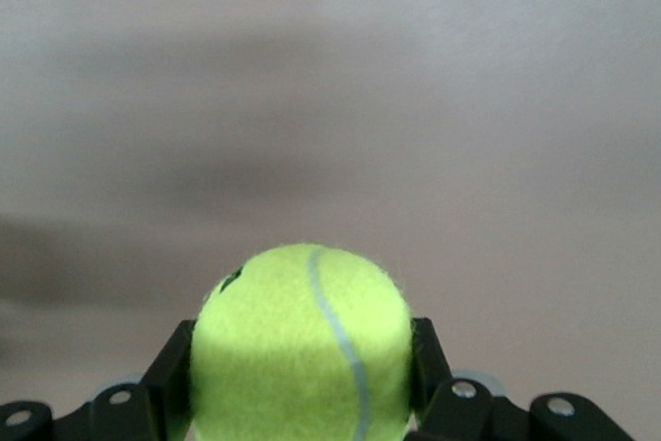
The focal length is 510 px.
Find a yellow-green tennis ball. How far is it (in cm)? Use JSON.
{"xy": [302, 341], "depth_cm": 12.0}
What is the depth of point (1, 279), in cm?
44.6
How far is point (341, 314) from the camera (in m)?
0.124
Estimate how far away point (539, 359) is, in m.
0.447
